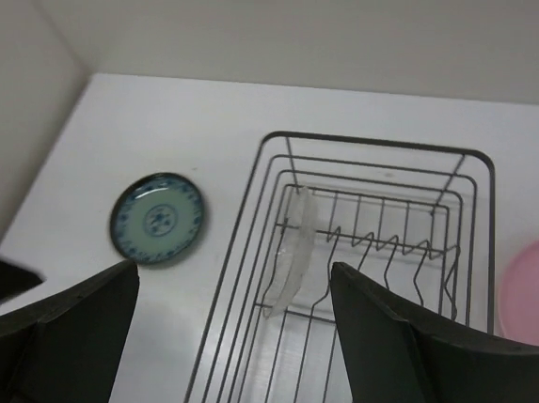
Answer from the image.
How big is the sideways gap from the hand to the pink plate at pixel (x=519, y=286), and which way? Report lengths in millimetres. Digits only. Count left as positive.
-315

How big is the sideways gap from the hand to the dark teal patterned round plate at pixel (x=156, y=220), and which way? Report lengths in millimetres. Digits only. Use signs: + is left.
+132

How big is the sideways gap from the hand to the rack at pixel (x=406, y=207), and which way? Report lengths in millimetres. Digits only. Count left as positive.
-216

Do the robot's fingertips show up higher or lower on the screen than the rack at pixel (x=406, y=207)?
lower

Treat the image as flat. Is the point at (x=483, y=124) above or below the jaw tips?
above

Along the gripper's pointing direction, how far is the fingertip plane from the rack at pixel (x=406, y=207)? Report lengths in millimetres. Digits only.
251

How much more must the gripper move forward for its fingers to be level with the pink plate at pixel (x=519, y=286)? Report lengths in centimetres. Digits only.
13.2

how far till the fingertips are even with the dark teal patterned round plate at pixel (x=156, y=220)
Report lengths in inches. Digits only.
10.9

